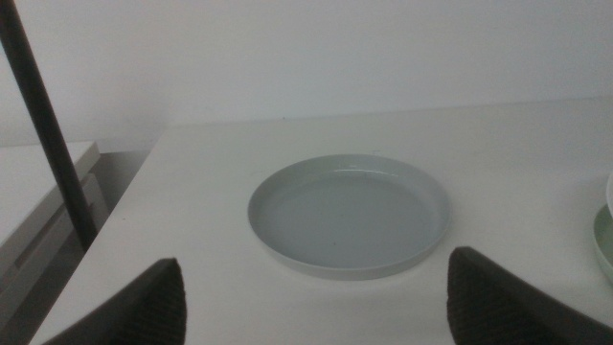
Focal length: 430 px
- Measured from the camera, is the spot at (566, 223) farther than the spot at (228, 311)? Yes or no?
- yes
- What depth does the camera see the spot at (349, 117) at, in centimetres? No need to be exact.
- 62 cm or so.
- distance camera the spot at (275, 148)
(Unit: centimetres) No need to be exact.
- 55 cm.
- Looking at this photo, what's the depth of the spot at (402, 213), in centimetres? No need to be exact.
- About 41 cm from the camera.
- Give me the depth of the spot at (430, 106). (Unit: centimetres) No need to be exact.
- Somewhere near 61 cm.
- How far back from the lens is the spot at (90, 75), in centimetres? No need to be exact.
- Looks like 59 cm.
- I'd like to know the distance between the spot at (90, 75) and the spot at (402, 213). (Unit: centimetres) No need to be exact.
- The distance is about 46 cm.
